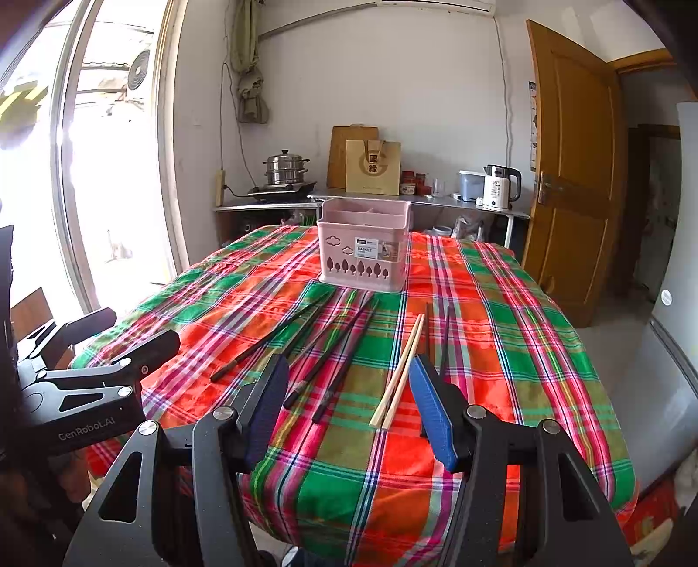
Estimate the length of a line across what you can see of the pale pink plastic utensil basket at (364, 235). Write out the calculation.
Actual size ≈ 14.5 cm
Edges: (319, 241), (406, 247)
Apparent size = √((406 − 319)² + (247 − 241)²) = 87 px
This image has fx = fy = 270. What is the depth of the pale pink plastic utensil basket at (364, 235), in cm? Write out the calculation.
Depth = focal length × actual size ÷ apparent size = 270 × 14.5 ÷ 87 = 45.0 cm
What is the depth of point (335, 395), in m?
0.252
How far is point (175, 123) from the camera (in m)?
1.012
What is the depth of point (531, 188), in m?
1.430
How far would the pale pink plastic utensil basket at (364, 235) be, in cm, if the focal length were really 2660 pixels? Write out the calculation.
Depth = focal length × actual size ÷ apparent size = 2660 × 14.5 ÷ 87 = 443.3 cm
